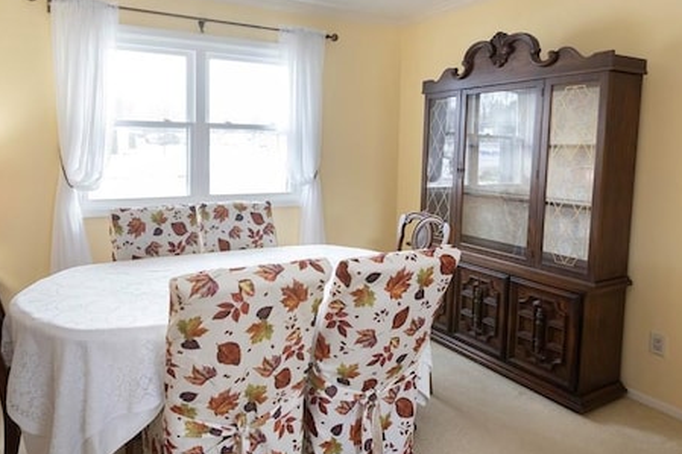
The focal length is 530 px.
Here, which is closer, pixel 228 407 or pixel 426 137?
pixel 228 407

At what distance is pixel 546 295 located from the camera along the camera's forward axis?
10.0 feet

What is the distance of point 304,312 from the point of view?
1689 millimetres

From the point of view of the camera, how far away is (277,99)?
3940mm

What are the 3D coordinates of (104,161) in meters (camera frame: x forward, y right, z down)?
(3.22, -1.51, -0.42)

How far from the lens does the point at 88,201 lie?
3.28m

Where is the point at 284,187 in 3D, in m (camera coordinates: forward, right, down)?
(4.09, -0.45, -0.31)

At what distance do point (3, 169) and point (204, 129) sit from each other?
1307mm

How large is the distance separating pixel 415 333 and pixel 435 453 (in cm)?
77

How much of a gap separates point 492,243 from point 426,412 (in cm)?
123

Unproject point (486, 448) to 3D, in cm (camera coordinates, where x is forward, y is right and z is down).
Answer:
(250, 66, 102)

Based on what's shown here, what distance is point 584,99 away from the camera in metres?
2.89

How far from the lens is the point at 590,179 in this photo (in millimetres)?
2910

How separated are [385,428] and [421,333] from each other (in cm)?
42

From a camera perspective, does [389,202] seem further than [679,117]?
Yes

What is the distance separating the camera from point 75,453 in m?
1.63

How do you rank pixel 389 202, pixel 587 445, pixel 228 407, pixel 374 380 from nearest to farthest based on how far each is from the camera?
1. pixel 228 407
2. pixel 374 380
3. pixel 587 445
4. pixel 389 202

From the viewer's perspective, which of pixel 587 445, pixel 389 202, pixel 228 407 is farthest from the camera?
pixel 389 202

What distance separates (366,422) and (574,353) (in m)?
1.42

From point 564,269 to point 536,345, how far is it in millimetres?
459

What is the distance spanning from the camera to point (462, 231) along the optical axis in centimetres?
367

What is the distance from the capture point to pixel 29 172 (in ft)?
10.0

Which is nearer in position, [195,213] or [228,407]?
[228,407]
